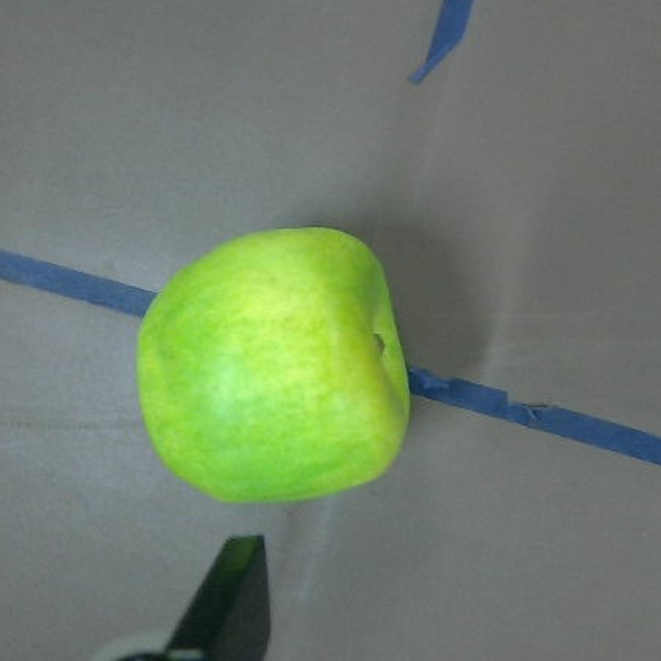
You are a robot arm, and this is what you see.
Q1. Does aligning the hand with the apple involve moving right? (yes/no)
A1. No

